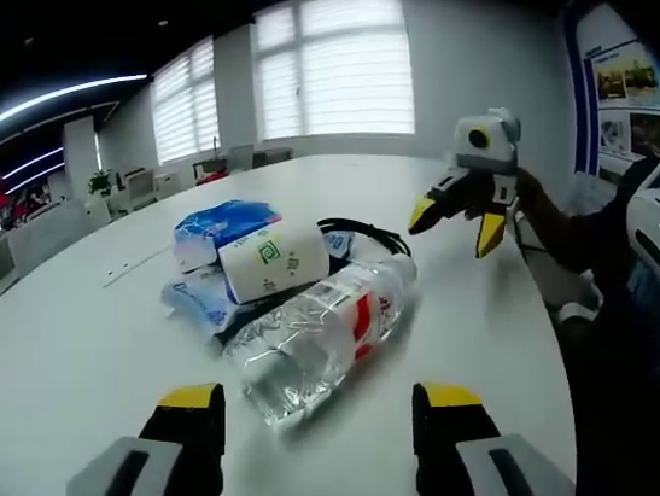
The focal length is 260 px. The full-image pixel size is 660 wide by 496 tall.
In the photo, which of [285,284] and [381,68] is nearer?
[285,284]

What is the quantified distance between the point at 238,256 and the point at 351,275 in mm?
94

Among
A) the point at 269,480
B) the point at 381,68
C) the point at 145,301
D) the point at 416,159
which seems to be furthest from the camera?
the point at 381,68

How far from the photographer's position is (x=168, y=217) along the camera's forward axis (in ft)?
1.957

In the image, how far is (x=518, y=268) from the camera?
0.914 ft

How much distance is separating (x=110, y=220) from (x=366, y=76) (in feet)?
10.551

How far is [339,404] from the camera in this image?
14.2cm

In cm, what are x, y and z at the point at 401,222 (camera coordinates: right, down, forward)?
(12.4, -4.5, 43.7)

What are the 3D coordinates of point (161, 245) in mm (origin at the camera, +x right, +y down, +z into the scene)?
(-322, -11, 414)

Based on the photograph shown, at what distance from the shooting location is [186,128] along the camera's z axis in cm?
319.8

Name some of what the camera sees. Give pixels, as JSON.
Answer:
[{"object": "tabletop", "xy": [64, 361]}]

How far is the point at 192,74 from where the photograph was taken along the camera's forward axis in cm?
275.1

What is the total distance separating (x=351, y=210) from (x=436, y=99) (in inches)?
77.82

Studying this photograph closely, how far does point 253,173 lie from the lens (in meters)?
1.154

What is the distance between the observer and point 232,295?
23.1cm

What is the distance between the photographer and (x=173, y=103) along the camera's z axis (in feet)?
10.233

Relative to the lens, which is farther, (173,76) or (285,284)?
(173,76)

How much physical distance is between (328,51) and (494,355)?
2.752 m
